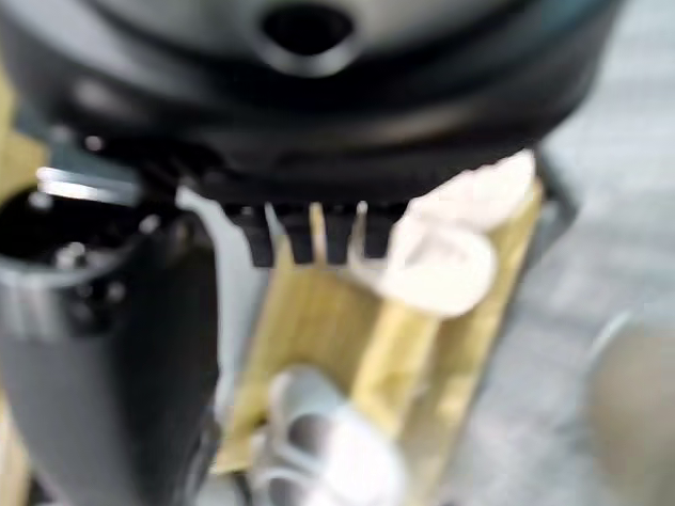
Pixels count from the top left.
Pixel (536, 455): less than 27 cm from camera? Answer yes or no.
no

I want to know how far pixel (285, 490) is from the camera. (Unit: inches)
about 15.0 in

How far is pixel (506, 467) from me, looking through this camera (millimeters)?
about 508 mm

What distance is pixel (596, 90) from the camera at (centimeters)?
about 49.4 cm

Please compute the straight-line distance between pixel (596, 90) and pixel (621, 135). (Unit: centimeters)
about 8.4 cm

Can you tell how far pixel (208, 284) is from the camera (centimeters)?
about 8.4 cm

